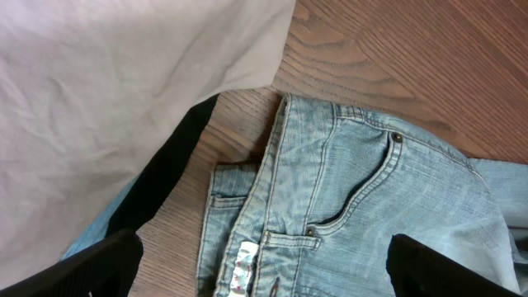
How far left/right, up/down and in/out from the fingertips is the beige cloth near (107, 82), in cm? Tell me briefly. The fingertips need to go 10.1 cm to the left, 3.5 cm up and 10.3 cm forward.
